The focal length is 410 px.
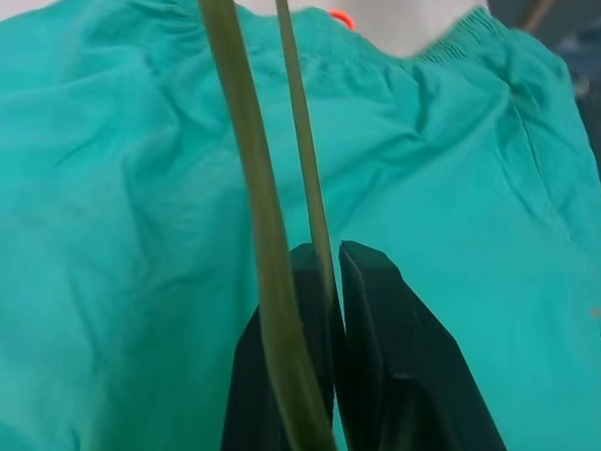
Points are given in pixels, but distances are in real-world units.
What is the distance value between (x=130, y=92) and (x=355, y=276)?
176 millimetres

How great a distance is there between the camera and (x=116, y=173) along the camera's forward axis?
0.596ft

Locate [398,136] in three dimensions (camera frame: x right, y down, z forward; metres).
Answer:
(0.048, -0.044, 0.198)

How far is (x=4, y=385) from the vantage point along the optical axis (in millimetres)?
141

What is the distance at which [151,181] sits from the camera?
18.4 cm

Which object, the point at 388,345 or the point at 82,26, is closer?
the point at 388,345

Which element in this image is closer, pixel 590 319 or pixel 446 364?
pixel 446 364

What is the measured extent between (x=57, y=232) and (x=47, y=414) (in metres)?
0.070

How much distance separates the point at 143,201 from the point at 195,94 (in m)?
0.068

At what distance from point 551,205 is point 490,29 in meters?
0.114

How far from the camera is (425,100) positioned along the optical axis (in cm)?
21.4

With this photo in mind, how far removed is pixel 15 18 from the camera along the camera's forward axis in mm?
231

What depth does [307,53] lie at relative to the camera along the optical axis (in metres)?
0.221

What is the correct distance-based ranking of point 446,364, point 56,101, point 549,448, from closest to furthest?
point 446,364 < point 549,448 < point 56,101

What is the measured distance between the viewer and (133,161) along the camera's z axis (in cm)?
18.7

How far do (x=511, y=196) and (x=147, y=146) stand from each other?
0.177 m

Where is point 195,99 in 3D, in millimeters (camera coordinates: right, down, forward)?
(-55, -66, 209)

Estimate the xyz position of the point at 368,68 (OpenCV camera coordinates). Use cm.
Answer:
(3.8, -8.7, 22.2)

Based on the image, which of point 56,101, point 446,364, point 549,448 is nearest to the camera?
point 446,364

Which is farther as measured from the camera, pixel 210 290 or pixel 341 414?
pixel 210 290

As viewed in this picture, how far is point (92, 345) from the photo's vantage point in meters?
0.147

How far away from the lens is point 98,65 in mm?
209

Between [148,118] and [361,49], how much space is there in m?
0.123
